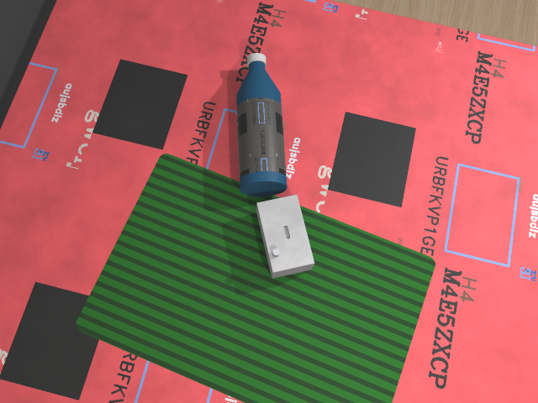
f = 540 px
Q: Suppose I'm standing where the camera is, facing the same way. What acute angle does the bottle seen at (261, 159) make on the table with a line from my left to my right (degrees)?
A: 87 degrees
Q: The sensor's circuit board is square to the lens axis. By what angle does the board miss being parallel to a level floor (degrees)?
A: 17 degrees
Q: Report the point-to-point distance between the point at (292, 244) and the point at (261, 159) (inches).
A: 5.0 inches
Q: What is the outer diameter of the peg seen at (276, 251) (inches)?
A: 0.4 inches
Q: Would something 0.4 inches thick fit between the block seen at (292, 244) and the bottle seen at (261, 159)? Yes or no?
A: Yes
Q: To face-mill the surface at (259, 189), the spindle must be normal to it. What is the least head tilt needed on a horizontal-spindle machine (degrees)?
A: 0 degrees
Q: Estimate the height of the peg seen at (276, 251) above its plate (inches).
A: 0.5 inches
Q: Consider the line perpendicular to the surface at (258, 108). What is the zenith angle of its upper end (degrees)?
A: 3 degrees
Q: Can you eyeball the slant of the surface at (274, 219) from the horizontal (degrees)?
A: 0 degrees
